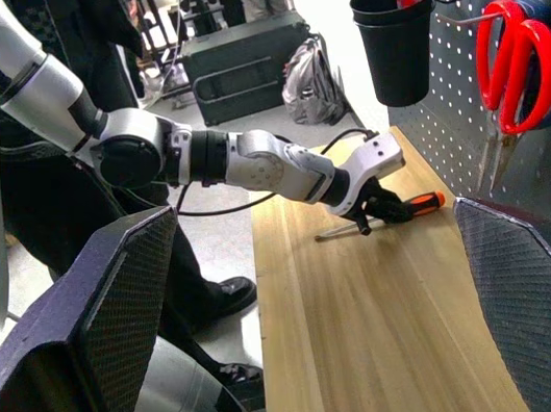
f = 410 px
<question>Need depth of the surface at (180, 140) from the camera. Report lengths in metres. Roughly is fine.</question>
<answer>0.42</answer>
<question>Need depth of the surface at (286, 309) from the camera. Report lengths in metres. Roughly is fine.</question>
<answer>0.48</answer>
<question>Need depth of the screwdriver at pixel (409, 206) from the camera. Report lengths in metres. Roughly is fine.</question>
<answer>0.53</answer>
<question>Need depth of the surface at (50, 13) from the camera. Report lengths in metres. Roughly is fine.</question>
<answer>0.62</answer>
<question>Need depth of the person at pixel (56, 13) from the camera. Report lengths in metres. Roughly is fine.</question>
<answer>0.64</answer>
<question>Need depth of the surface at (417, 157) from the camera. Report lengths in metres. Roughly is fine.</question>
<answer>0.66</answer>
